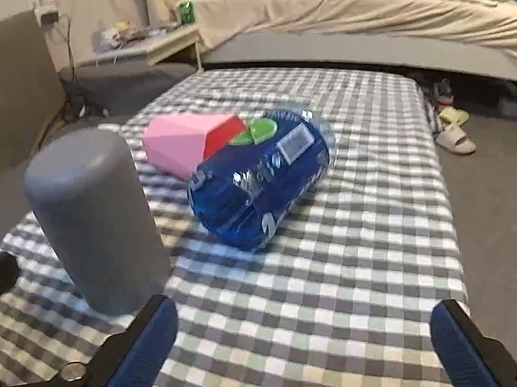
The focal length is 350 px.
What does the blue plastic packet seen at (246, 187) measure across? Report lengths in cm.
5.8 cm
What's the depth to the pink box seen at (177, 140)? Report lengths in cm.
27.5 cm
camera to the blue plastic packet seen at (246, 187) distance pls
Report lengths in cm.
20.3 cm
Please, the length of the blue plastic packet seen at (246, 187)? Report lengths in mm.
115 mm
